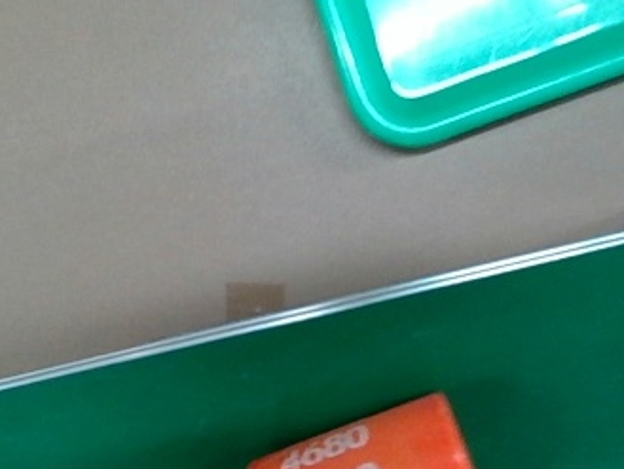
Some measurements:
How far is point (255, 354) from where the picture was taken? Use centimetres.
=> 29 centimetres
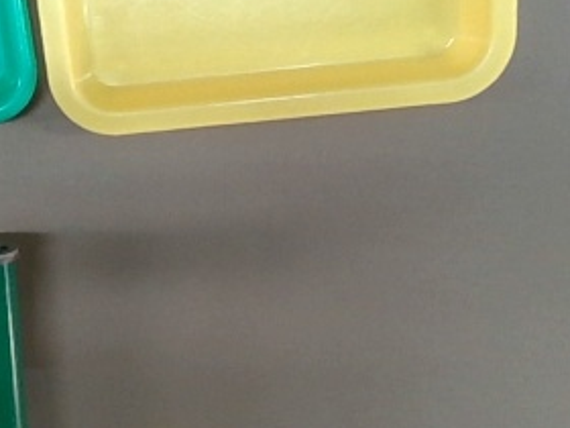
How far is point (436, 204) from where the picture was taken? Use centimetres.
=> 52 centimetres
